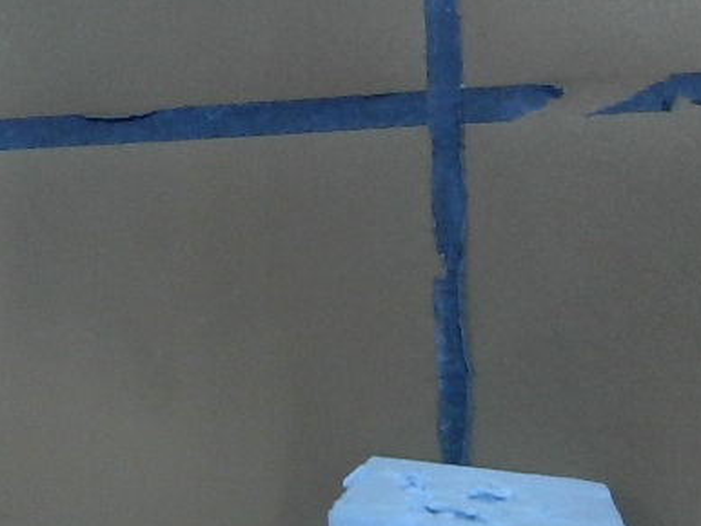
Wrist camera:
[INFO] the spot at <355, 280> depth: 23.8 centimetres
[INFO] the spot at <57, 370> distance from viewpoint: 25.6 centimetres
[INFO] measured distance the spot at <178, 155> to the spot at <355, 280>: 6.6 centimetres
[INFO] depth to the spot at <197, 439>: 24.6 centimetres
